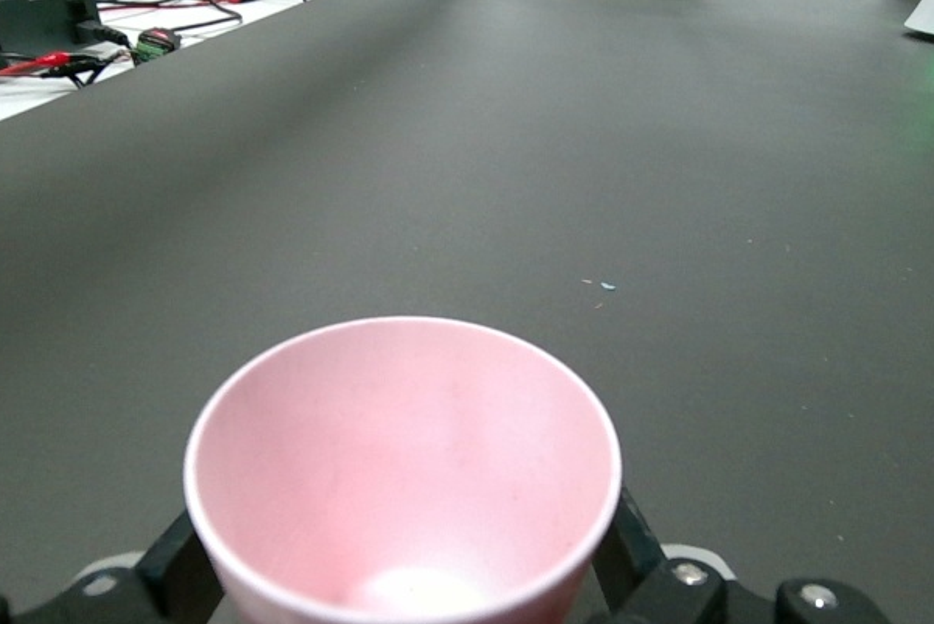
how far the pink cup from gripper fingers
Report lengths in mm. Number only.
14

